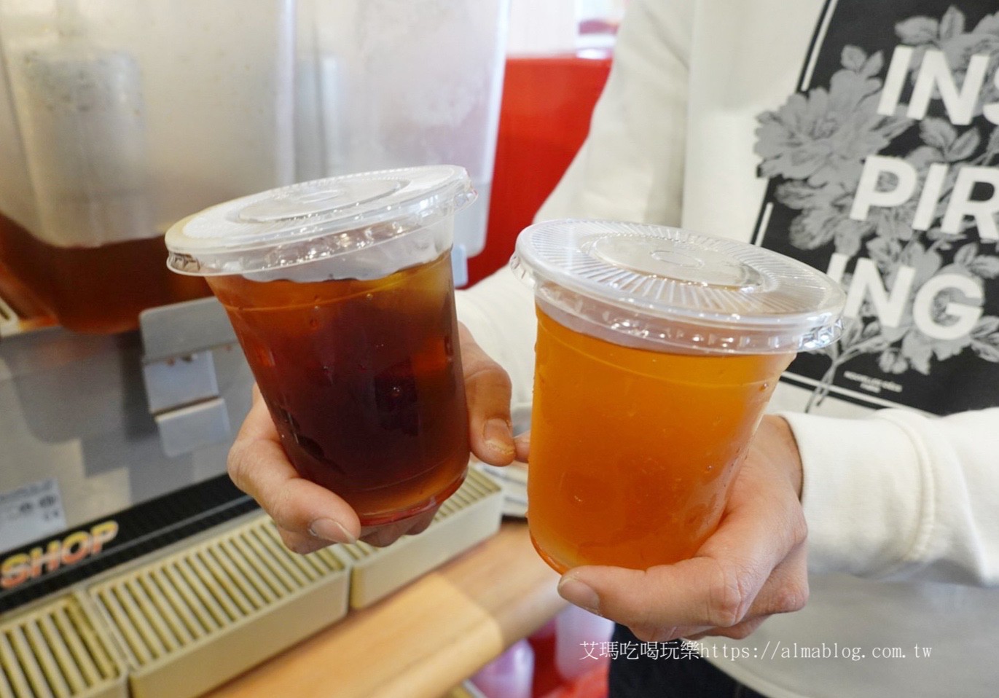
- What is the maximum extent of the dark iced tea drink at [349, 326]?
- 11.7 centimetres
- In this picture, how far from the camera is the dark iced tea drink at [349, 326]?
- 25.3 centimetres
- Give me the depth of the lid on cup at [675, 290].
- 22.2 centimetres
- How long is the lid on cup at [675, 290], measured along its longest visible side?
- 9.7 centimetres
